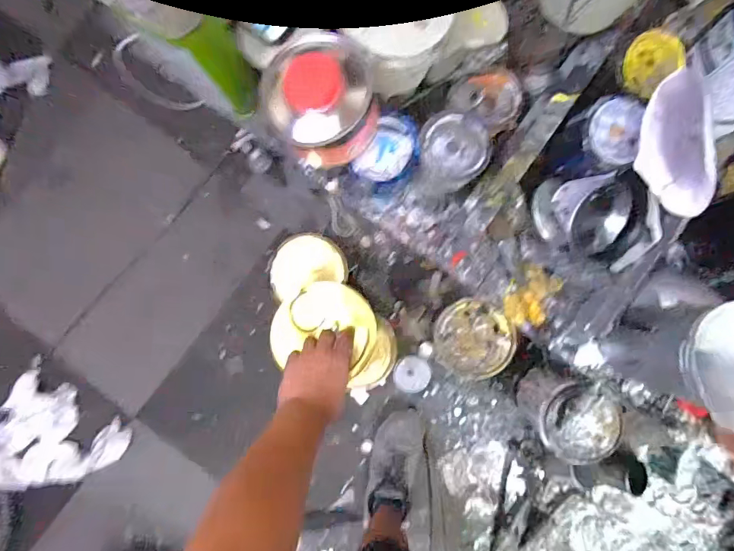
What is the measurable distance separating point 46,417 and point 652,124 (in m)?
1.36

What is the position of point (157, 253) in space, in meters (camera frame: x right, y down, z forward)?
(-0.541, -0.059, 1.124)

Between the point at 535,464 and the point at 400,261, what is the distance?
59.8 cm

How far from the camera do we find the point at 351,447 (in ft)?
3.67

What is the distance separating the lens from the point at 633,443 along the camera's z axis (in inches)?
39.17

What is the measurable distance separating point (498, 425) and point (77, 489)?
1085mm

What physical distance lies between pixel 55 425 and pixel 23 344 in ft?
1.22

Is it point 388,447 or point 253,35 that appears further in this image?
point 388,447

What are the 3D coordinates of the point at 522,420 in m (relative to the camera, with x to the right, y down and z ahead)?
(0.385, 0.358, 1.067)

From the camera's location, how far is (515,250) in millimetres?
529

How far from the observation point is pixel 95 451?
3.528 ft

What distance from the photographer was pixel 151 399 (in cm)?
111.5

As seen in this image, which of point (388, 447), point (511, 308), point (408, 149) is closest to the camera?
point (408, 149)

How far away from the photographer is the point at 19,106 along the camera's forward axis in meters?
1.18

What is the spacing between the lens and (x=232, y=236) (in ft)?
3.71

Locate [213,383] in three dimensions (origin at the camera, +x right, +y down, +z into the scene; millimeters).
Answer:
(-396, 280, 1119)

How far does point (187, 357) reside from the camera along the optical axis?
3.725ft

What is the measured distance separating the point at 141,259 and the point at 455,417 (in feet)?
2.95

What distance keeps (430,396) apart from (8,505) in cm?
111.9

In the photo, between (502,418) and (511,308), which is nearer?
(511,308)

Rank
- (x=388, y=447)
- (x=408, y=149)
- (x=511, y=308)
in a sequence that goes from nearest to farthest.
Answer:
(x=408, y=149) < (x=511, y=308) < (x=388, y=447)

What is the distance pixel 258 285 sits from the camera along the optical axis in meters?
1.12
